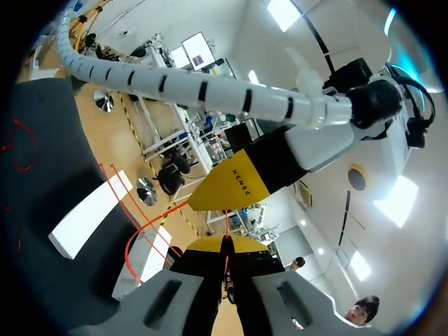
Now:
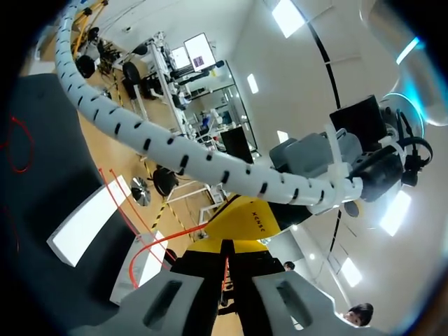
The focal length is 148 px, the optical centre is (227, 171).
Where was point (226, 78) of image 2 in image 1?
[227, 76]
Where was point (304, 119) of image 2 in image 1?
hidden
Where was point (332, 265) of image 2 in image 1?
[341, 259]
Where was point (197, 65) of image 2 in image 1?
[196, 64]
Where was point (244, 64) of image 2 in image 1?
[244, 61]
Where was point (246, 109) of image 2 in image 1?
hidden
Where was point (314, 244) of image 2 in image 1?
[323, 239]
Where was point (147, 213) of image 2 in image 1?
[153, 212]
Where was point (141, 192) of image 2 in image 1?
[147, 192]
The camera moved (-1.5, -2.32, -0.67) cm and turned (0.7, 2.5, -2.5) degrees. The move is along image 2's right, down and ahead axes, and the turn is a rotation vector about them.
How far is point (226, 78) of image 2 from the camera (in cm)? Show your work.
In image 1: (227, 76)
Lens distortion: too large to triangulate
Depth: about 483.3 cm
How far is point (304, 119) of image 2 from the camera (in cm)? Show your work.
In image 1: hidden, so can't triangulate
Depth: about 226.2 cm
